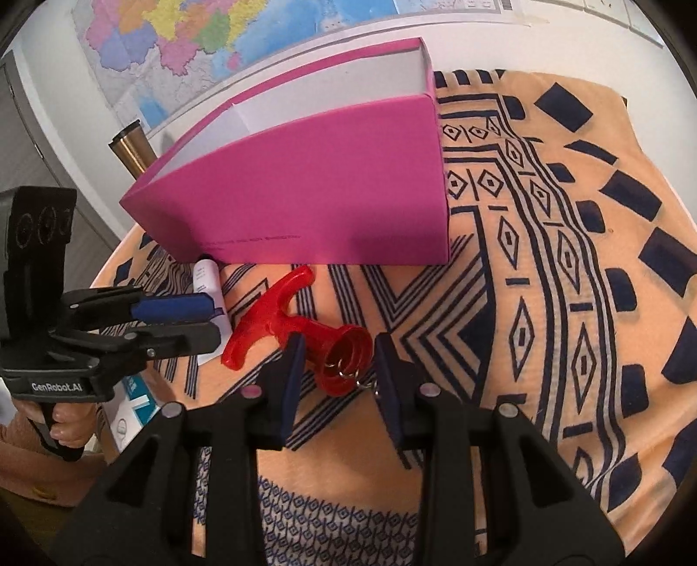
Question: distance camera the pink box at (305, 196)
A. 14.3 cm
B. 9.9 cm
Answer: A

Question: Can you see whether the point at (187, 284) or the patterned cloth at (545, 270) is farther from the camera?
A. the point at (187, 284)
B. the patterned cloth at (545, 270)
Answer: A

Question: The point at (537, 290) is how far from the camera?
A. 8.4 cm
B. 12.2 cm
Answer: B

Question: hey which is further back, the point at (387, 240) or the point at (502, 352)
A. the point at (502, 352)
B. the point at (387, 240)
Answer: B

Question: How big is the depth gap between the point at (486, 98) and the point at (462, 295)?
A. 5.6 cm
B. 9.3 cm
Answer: B

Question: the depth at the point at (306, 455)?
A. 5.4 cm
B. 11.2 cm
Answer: B

